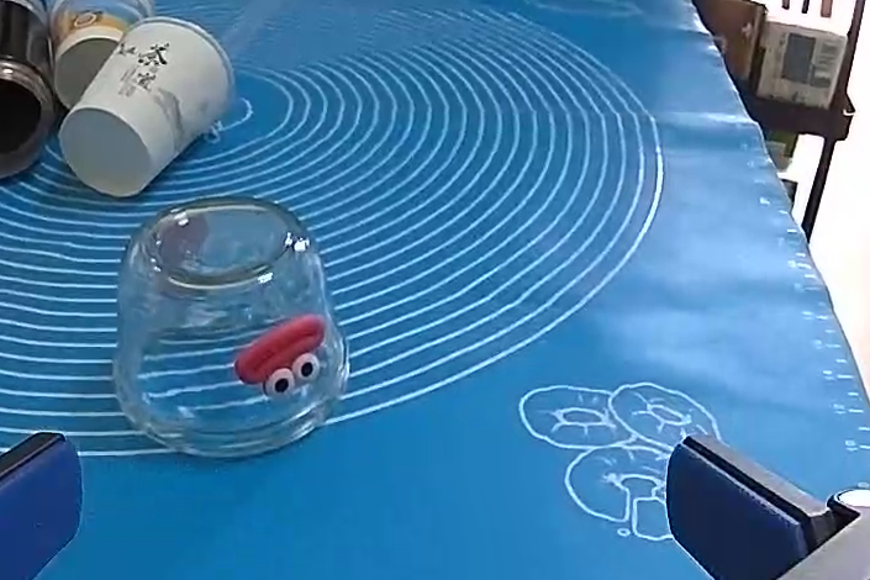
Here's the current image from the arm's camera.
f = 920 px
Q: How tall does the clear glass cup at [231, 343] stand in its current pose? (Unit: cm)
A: In this pose, the height of the clear glass cup at [231, 343] is 6.2 cm.
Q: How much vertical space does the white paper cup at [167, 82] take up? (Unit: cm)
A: The white paper cup at [167, 82] stands 6.2 cm high.
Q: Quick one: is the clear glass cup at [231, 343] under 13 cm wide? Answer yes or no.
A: yes
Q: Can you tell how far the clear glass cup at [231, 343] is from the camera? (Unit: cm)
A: Relative to the camera, the clear glass cup at [231, 343] sits at a depth of 27.8 cm.
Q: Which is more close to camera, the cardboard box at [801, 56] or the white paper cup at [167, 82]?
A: The nearer to the camera, of the cardboard box at [801, 56] and the white paper cup at [167, 82], is the white paper cup.
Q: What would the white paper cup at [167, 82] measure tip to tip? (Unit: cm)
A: The longest visible dimension of the white paper cup at [167, 82] is 9.7 cm.
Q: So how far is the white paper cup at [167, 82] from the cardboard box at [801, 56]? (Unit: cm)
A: The white paper cup at [167, 82] and the cardboard box at [801, 56] sit about 67.0 cm from each other.
